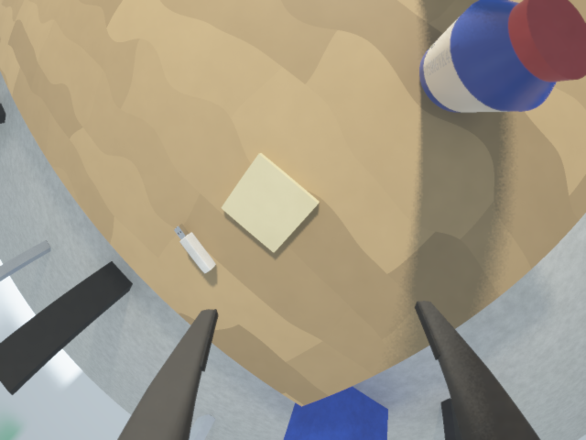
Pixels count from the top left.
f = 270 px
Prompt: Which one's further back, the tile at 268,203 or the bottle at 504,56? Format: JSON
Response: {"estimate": "tile"}

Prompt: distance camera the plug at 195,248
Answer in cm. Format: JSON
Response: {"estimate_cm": 24.0}

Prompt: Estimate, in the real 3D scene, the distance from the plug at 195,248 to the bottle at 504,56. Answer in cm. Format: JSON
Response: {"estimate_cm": 25.5}

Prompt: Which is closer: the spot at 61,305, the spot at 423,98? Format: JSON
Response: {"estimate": "spot at 423,98"}

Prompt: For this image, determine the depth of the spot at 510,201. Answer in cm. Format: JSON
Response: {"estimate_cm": 16.7}

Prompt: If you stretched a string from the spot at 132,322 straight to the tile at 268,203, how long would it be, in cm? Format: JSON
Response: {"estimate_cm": 204.2}

